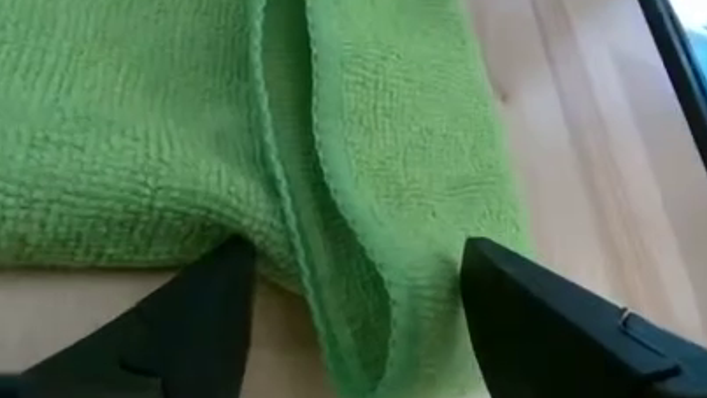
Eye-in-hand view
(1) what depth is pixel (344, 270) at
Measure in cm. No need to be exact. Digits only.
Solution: 11
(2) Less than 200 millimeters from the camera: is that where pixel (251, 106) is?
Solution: yes
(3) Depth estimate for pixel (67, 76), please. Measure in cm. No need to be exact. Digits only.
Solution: 10
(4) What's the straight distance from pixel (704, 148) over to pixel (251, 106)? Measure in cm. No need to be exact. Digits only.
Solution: 23
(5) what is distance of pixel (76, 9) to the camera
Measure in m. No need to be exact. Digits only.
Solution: 0.11
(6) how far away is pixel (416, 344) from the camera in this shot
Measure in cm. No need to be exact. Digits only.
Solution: 11
